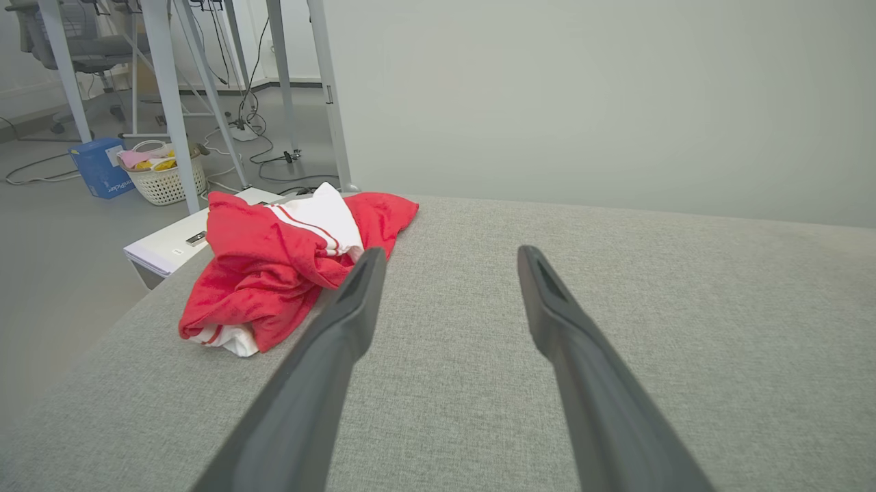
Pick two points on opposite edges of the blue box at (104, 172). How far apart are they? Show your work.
Physical size ≈ 20.7 cm
Endpoints: (94, 140), (112, 196)
Apparent size = √((112 − 94)² + (196 − 140)²) = 59 px
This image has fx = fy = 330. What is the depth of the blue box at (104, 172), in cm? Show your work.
Depth = focal length × physical size / apparent size = 330 × 20.7 / 59 = 115.8 cm
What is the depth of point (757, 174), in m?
0.56
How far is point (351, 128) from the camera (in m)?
0.68
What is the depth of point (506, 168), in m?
0.65
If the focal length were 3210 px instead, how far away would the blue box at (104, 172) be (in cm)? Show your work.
Depth = focal length × physical size / apparent size = 3210 × 20.7 / 59 = 1126.2 cm
